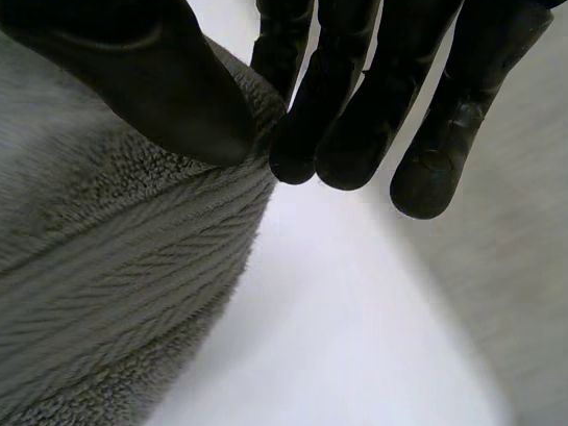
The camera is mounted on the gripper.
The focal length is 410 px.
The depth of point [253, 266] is 40.6 cm.
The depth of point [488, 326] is 57.6 cm.
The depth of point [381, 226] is 63.7 cm.
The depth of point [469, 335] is 59.4 cm.
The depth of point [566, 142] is 48.6 cm.
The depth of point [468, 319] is 59.1 cm.
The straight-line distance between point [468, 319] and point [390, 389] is 20.9 cm.
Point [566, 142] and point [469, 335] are 29.6 cm apart.
